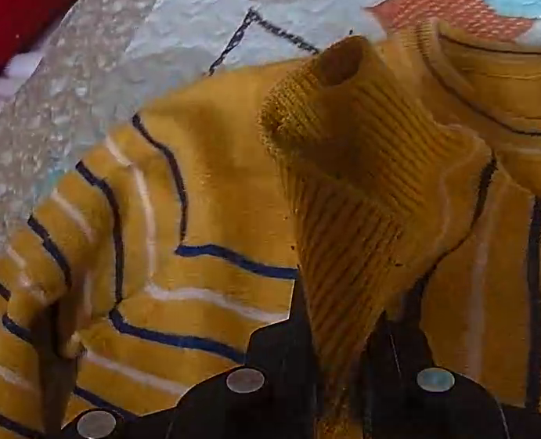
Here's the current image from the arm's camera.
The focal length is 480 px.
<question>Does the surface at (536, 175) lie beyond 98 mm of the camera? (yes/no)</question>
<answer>yes</answer>
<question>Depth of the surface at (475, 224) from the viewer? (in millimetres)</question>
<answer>That's 160 mm.</answer>
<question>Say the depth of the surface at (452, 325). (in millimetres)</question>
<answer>The camera is 145 mm from the surface at (452, 325).</answer>
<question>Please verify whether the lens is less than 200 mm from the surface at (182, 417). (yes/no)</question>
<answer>yes</answer>
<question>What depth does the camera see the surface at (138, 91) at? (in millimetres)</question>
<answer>294 mm, roughly.</answer>
